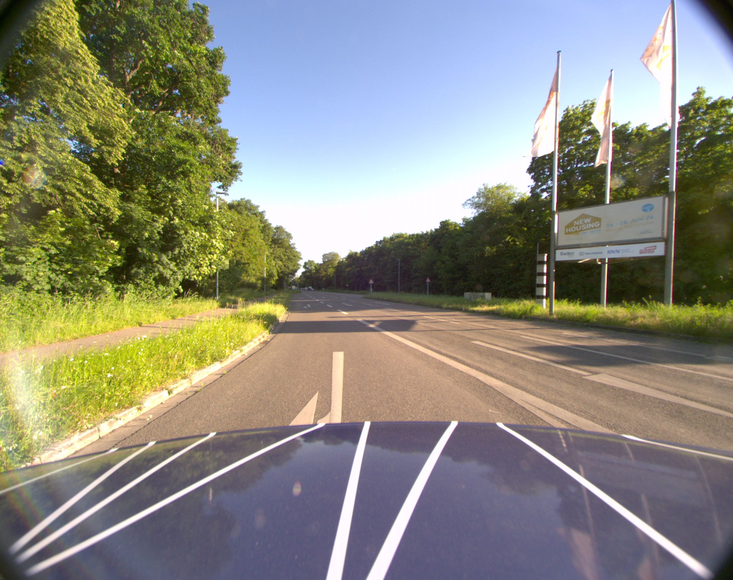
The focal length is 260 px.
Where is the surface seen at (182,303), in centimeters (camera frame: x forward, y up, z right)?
(1699, -71, -1223)

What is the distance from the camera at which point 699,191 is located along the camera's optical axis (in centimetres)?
2027

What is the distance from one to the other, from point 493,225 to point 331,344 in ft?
112

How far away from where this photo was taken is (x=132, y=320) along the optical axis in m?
10.1

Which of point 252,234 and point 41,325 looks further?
point 252,234

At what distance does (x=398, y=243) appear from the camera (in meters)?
66.2

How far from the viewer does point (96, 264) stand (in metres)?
10.6

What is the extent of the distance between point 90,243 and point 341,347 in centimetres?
1082

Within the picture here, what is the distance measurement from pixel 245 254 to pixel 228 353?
41401 mm

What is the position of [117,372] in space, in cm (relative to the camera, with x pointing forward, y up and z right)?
(406, -125, -395)

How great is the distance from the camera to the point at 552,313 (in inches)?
432

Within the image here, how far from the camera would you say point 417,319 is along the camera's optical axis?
13.2m

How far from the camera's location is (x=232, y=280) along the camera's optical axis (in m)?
24.9

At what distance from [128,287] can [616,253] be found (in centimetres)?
2091

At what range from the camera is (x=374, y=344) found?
7.81 meters

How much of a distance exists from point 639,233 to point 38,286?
2154 cm

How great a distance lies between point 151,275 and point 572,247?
19.4 metres

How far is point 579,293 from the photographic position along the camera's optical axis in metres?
25.5

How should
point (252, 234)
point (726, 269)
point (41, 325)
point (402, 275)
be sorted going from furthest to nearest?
point (402, 275)
point (252, 234)
point (726, 269)
point (41, 325)

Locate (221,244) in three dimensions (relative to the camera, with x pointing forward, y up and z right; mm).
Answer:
(17124, 3206, -9772)

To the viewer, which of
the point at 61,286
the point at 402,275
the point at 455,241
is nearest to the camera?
the point at 61,286

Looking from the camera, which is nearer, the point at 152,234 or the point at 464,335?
the point at 464,335

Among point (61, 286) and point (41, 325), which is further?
point (61, 286)
